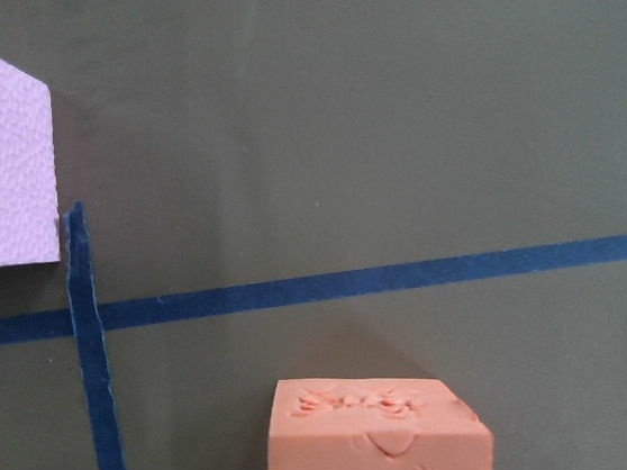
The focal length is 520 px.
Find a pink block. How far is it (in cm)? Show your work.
Position in the image: (28, 193)
Endpoints: (29, 77), (29, 262)
Span in the image = 262 - 77 = 185 px
Actual span ≈ 6.0 cm
Distance = focal length × actual span / span in the image = 520 × 6.0 / 185 = 16.9 cm
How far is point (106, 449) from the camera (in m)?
0.189
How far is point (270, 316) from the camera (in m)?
0.193
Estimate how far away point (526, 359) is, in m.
0.205
